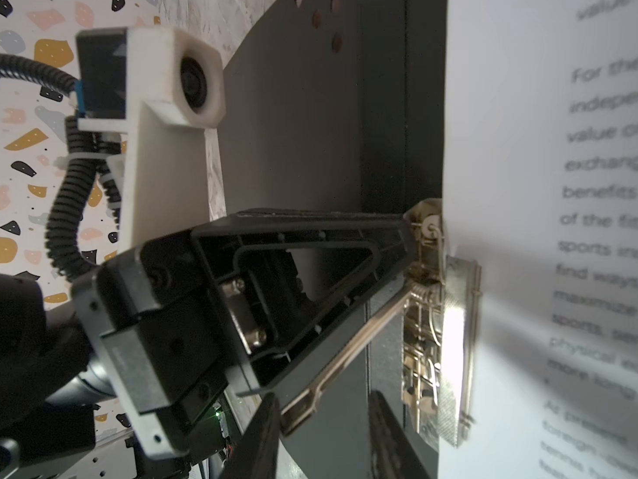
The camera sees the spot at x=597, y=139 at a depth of 0.068 m.
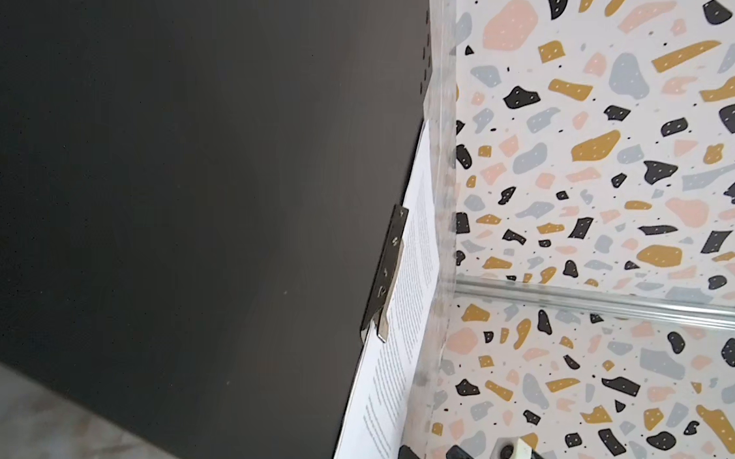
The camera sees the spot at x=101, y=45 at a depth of 0.072 m.
